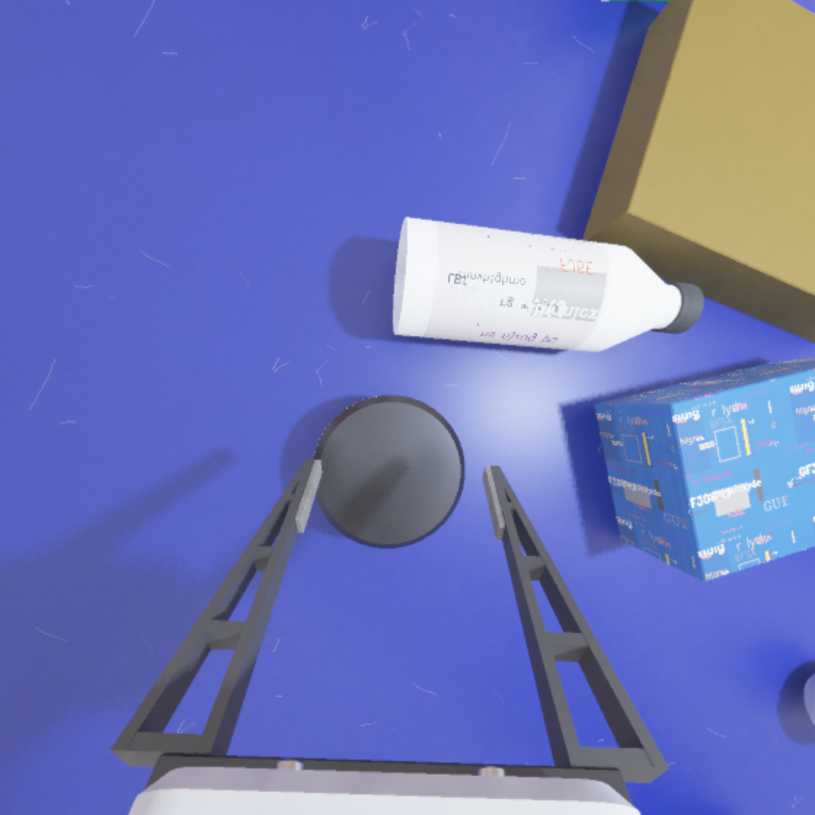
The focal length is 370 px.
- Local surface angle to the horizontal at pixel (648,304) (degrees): 32
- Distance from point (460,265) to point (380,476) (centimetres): 11.5
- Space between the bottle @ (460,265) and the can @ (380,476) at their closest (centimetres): 3.4
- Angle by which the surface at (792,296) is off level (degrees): 90
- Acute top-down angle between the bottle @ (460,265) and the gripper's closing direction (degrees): 1
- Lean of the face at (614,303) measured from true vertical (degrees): 69
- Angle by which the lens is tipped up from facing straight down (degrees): 8
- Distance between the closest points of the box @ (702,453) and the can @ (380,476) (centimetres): 10.5
